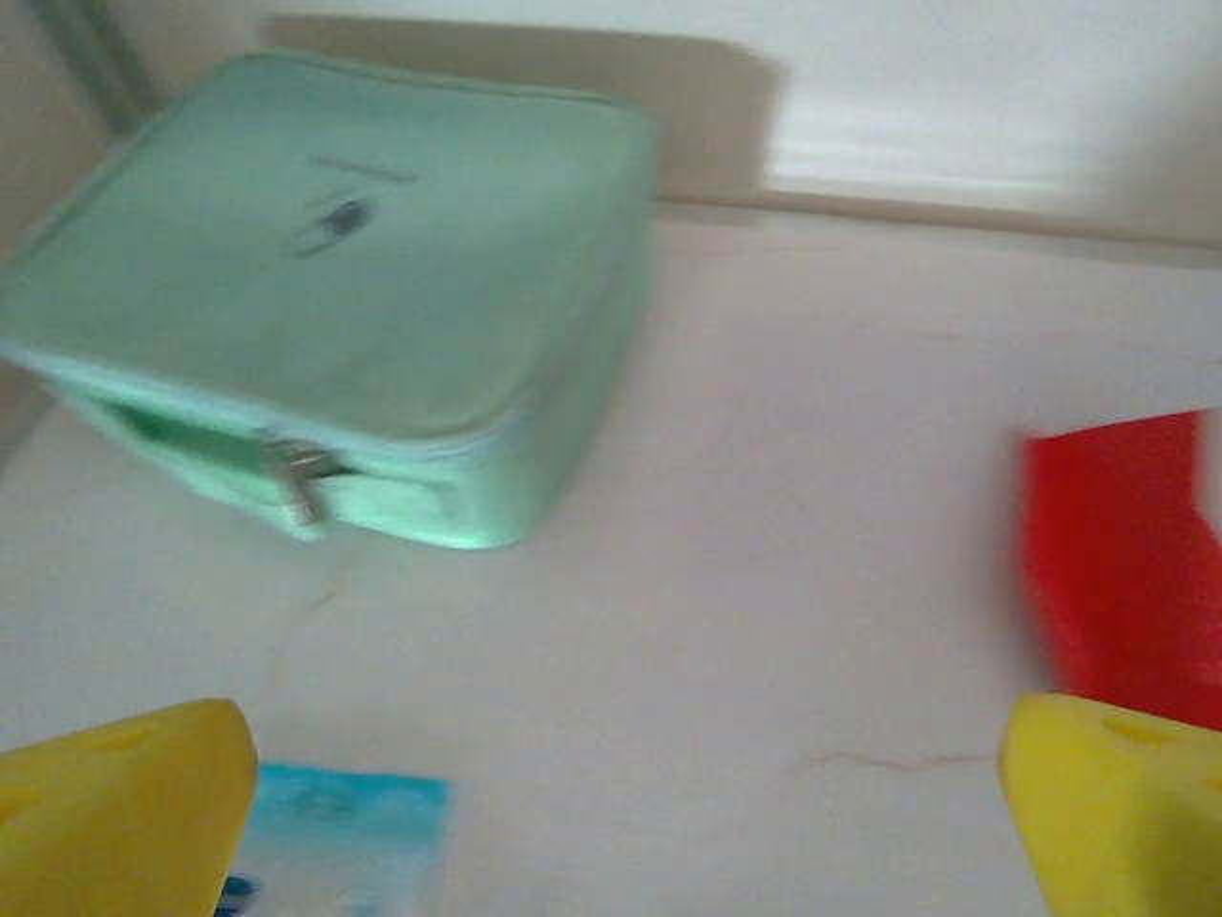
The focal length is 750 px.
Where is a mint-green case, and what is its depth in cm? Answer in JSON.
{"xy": [350, 291], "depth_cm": 31.2}
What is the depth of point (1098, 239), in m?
0.426
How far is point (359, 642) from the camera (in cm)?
31.9
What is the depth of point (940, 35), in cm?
36.8
